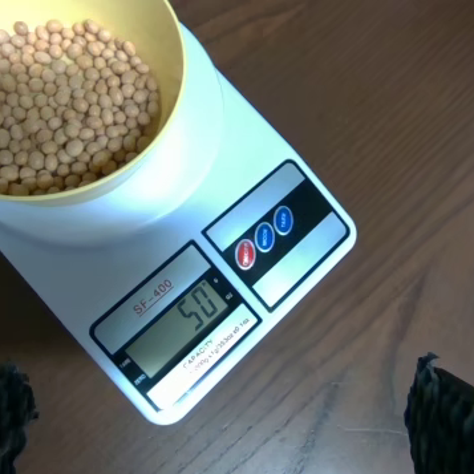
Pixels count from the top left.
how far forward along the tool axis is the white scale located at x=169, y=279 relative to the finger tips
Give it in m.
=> 0.114 m
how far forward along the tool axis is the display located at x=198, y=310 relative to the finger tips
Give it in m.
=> 0.108 m
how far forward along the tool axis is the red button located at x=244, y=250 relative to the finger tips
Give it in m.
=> 0.132 m
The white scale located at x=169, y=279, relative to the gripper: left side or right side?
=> left
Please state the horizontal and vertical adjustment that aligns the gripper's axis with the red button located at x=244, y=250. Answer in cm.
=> right: 1.1 cm / down: 3.3 cm
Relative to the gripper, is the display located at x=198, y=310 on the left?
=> yes
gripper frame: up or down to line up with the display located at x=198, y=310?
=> down
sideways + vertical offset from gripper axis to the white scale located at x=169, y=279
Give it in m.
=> left: 0.027 m / down: 0.040 m
